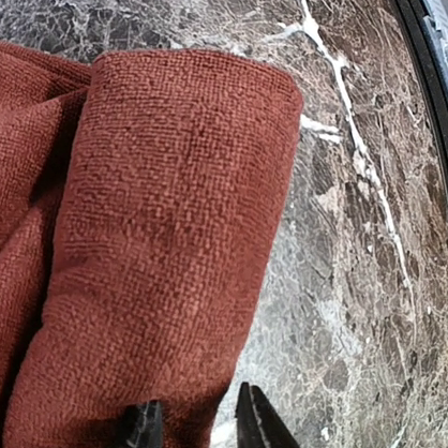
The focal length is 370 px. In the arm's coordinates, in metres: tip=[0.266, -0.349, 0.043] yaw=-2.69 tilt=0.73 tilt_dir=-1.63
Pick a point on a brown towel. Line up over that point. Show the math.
Brown towel: at (90, 318)
Where the gripper would land: (199, 403)
Offset right in the image ≈ -0.031 m
Offset up in the image ≈ 0.026 m
Image right, in the arm's axes = (cos(yaw), sin(yaw)) = (cos(-2.69), sin(-2.69)) = (-0.900, -0.436)
Image up, in the arm's axes = (-sin(yaw), cos(yaw)) = (0.436, -0.900)
Move = offset right * image right + offset up * image up = -0.031 * (-0.900, -0.436) + 0.026 * (0.436, -0.900) = (0.039, -0.010) m
Target = tip + move = (0.266, -0.349) + (0.039, -0.010) = (0.305, -0.359) m
Length of the move = sqrt(0.039^2 + (-0.010)^2) = 0.040 m
Already lined up (within 0.02 m)? 0.040 >= 0.02, so no
